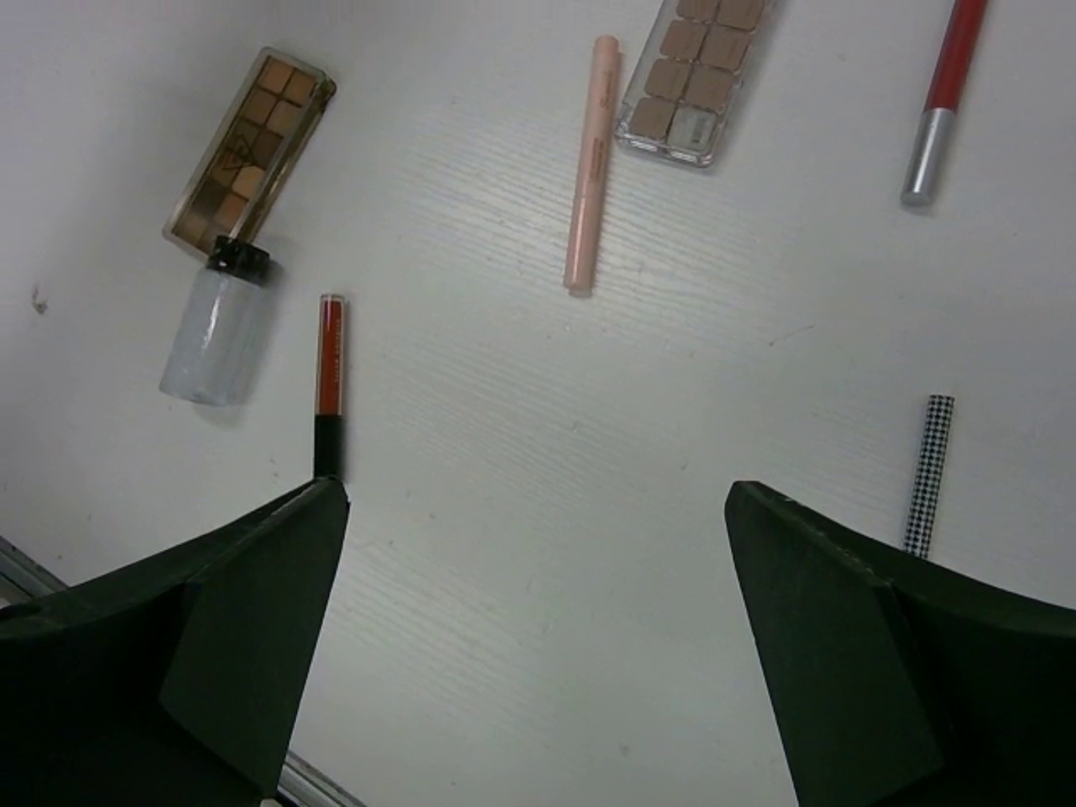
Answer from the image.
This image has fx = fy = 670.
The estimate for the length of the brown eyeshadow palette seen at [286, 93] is 13 centimeters.
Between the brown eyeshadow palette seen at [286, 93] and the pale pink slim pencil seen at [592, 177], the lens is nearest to the pale pink slim pencil.
